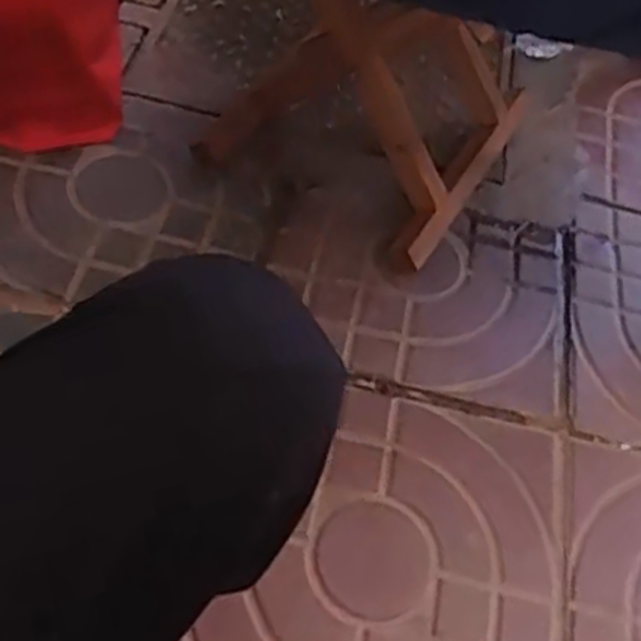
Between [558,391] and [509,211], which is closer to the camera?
[558,391]

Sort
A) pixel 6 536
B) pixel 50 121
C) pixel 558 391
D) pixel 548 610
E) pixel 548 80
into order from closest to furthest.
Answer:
1. pixel 6 536
2. pixel 548 610
3. pixel 558 391
4. pixel 50 121
5. pixel 548 80

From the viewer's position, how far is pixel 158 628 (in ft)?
1.26

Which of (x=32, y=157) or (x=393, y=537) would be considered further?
(x=32, y=157)

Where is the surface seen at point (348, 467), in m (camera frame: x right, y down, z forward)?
(0.025, 0.122, 0.774)

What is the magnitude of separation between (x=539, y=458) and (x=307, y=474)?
1.535 feet

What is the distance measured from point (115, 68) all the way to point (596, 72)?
2.003 ft

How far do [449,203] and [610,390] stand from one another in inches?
9.63

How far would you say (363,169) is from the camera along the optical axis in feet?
3.21

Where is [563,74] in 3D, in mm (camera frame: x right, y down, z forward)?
(314, -316, 1102)

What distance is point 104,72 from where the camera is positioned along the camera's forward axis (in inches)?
35.75

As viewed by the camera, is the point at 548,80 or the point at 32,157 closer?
the point at 32,157

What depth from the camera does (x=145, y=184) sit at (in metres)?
0.91

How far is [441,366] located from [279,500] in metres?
0.48

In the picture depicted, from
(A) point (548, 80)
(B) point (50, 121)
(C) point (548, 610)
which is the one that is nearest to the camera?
(C) point (548, 610)

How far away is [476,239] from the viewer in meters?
0.93

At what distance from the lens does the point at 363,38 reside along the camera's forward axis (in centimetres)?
79.7

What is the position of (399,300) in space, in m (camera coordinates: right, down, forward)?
(0.079, -0.022, 0.880)

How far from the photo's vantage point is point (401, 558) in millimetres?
733

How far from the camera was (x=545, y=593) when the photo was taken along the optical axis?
2.396ft

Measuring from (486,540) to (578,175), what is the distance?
462 mm

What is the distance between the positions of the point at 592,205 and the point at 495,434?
12.66 inches

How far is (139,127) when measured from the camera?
962 mm
